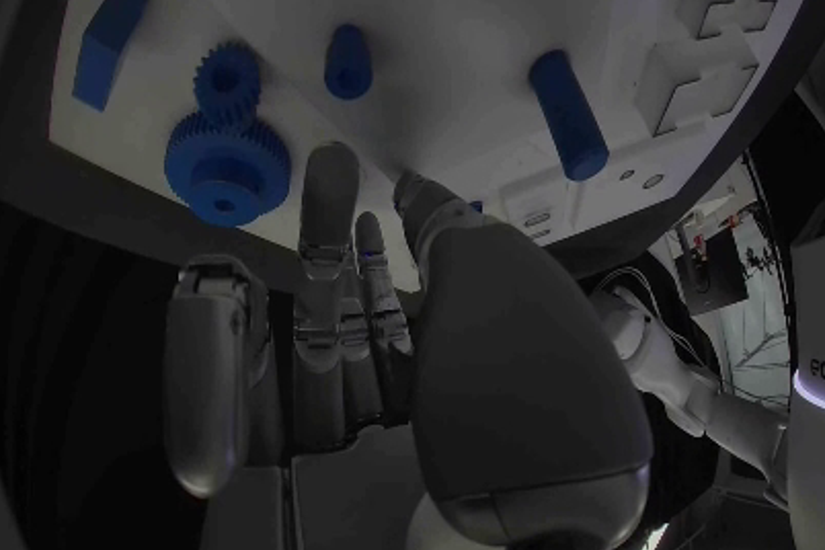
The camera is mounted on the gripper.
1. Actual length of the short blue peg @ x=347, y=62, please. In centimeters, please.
1.8 centimeters.
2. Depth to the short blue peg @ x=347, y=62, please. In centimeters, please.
6.2 centimeters.
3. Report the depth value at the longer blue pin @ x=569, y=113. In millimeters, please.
79 millimeters.
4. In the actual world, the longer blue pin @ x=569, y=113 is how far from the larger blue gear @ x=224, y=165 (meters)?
0.133 meters.
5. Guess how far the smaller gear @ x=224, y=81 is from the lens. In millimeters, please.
72 millimeters.
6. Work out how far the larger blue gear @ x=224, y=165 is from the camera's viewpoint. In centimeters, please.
9.3 centimeters.
